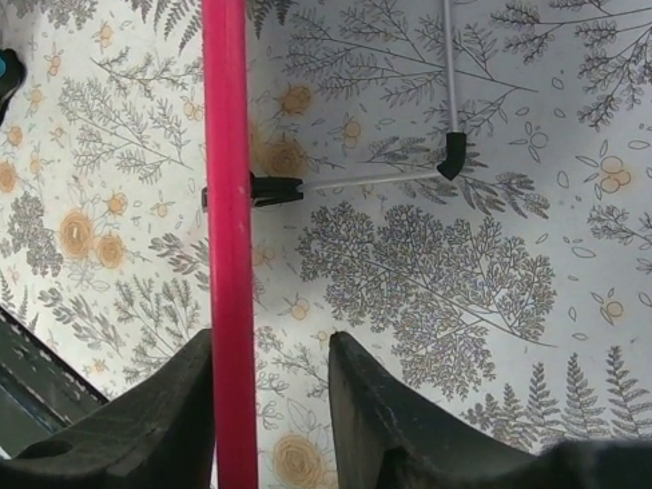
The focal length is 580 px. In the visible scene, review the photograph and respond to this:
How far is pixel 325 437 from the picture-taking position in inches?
14.68

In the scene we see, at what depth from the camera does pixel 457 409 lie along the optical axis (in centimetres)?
33.6

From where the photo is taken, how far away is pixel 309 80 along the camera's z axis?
1.213 feet

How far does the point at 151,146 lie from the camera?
0.43m

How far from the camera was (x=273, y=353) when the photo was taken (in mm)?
389

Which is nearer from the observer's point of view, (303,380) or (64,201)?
(303,380)

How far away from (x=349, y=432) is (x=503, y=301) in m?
0.24

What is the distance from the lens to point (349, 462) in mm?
108

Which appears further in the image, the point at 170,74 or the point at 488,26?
the point at 170,74

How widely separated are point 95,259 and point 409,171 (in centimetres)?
26.8

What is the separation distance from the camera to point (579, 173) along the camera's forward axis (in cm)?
30.6

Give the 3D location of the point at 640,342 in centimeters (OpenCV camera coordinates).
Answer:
(15.5, 4.9, 29.6)

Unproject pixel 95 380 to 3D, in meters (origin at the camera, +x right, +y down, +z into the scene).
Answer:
(-0.193, 0.113, 0.464)

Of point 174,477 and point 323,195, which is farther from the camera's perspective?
point 323,195

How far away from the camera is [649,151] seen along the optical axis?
29.3 cm

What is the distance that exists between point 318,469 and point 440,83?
252 mm

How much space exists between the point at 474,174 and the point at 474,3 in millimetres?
92
